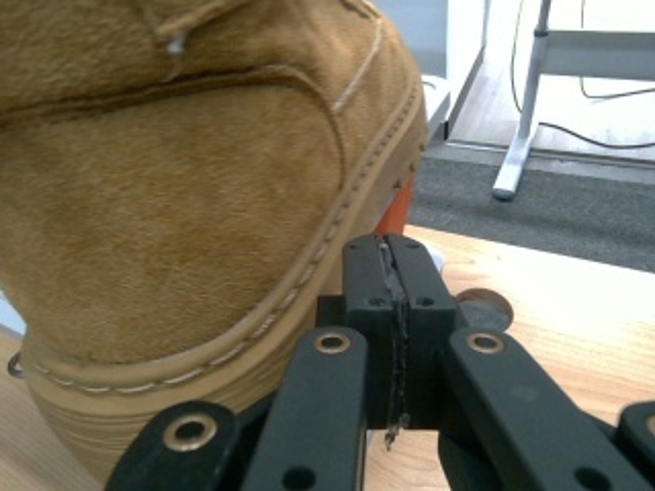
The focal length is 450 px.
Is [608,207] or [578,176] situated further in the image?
[578,176]

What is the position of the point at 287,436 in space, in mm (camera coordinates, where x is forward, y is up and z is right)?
(52, -22, -5)

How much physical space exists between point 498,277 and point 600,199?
3.911ft

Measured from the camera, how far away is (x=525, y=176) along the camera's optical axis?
1.462 metres

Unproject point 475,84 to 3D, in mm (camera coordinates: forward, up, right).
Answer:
(1968, 722, 667)

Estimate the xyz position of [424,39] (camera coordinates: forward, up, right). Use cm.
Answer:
(147.5, 69.0, 32.7)

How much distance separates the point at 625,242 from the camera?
3.937 ft

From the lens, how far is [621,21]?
4.592 ft

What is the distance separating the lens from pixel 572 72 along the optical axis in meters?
1.394

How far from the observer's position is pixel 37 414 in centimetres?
35.1

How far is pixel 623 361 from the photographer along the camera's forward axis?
31.0 cm

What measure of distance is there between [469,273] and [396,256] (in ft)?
1.025

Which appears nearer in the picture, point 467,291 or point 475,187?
point 467,291

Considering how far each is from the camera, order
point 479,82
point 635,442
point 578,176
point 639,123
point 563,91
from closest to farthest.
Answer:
point 635,442
point 578,176
point 639,123
point 563,91
point 479,82

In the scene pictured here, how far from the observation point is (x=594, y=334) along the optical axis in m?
0.328

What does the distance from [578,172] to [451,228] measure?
50.6 centimetres

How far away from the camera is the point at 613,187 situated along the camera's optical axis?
1369 mm

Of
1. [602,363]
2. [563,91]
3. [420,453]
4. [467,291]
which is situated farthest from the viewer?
[563,91]

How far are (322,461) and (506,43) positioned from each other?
245.3 cm

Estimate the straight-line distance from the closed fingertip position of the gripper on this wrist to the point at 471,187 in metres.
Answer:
1.443

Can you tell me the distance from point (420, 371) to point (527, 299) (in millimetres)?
319

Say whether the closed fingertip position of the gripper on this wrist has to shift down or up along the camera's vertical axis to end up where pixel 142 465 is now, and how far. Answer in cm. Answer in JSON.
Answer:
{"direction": "down", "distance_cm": 1.9}

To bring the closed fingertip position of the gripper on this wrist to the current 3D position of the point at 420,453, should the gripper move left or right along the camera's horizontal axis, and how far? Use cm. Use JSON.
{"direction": "right", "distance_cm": 4.8}

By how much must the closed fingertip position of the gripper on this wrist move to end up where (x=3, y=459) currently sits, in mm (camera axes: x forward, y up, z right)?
(216, -149, -247)

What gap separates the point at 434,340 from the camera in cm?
7.8

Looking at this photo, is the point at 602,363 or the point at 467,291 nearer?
the point at 602,363

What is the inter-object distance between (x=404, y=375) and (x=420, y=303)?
0.013 metres
